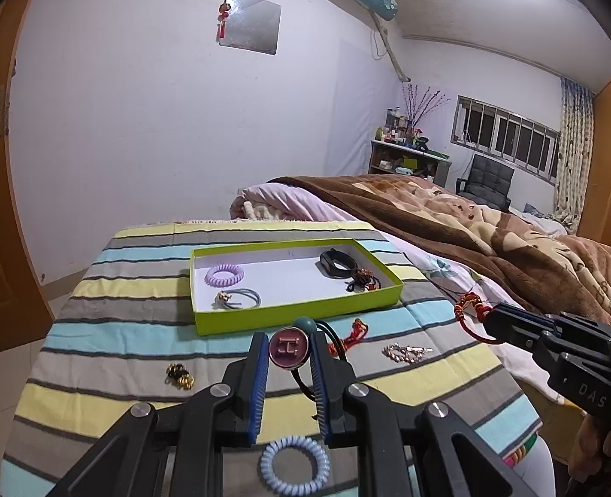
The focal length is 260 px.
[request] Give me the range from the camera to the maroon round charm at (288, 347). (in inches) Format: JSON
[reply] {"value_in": 4.5}
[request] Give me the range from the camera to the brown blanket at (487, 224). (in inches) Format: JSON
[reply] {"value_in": 31.5}
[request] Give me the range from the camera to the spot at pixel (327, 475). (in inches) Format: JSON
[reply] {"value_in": 5.7}
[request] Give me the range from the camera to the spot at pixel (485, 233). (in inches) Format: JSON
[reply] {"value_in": 30.7}
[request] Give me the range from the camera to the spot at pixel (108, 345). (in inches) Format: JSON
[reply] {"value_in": 8.6}
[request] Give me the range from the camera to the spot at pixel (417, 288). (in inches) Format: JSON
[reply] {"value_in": 16.0}
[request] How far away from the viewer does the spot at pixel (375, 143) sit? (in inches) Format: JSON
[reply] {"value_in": 96.5}
